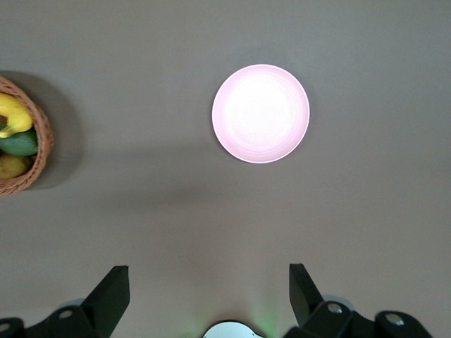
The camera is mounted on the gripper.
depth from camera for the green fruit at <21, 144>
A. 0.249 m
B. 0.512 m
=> B. 0.512 m
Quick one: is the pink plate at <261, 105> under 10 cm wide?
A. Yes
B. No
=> B. No
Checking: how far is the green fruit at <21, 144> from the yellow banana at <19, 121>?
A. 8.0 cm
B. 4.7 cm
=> B. 4.7 cm
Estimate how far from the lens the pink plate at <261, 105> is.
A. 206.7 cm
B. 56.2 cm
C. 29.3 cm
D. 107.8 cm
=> B. 56.2 cm
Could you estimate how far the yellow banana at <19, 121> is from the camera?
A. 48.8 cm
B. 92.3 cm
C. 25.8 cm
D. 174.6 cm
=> A. 48.8 cm
